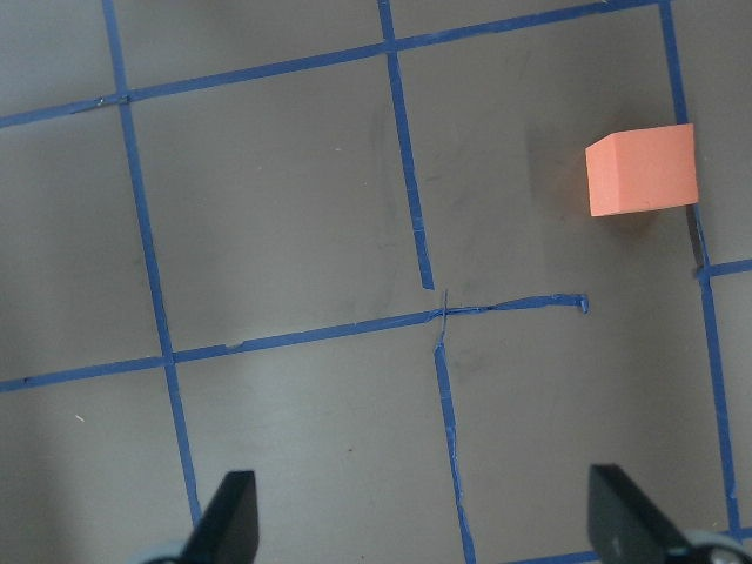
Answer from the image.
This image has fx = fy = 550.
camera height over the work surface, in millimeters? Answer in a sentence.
The camera is at 484 millimeters.
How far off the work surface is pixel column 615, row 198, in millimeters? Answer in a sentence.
It's 51 millimeters up.
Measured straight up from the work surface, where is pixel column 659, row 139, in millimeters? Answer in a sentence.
It's 58 millimeters up.
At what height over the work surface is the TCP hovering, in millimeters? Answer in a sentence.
The tips are 327 millimeters up.
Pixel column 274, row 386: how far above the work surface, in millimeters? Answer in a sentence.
It's 0 millimeters up.
